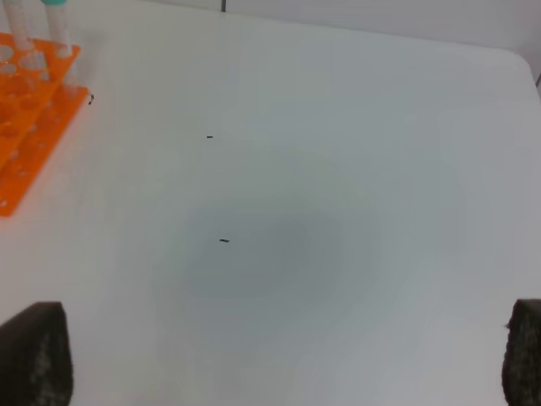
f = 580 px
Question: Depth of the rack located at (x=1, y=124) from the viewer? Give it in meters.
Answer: Approximately 0.471 meters.

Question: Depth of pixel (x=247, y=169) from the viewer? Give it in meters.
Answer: Approximately 0.534 meters.

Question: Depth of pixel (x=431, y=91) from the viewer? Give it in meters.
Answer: Approximately 0.637 meters.

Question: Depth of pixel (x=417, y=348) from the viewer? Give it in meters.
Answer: Approximately 0.429 meters.

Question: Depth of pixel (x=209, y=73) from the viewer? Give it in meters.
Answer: Approximately 0.623 meters.

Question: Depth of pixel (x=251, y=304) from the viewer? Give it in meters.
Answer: Approximately 0.441 meters.

